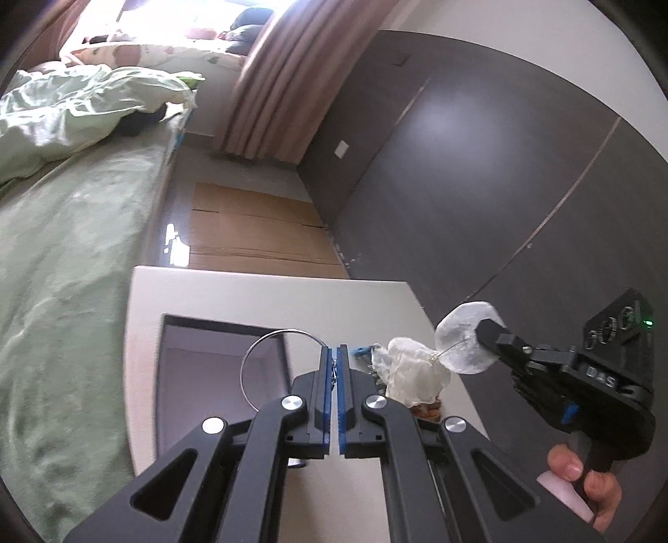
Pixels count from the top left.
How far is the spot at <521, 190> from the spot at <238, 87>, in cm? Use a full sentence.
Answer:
Between the spot at <521, 190> and the spot at <238, 87>, the distance is 141.1 cm.
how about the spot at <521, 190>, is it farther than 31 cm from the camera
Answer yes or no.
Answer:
Yes.
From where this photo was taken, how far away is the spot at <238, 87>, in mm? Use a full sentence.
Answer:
Seen from the camera, the spot at <238, 87> lies at a depth of 1012 mm.
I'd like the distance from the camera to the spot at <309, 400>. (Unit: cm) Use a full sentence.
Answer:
The distance between the lens and the spot at <309, 400> is 8.5 cm.
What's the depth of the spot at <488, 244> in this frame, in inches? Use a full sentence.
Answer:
The camera sees the spot at <488, 244> at a depth of 26.0 in.
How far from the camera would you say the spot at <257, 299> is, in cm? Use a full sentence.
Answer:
Seen from the camera, the spot at <257, 299> lies at a depth of 29.9 cm.
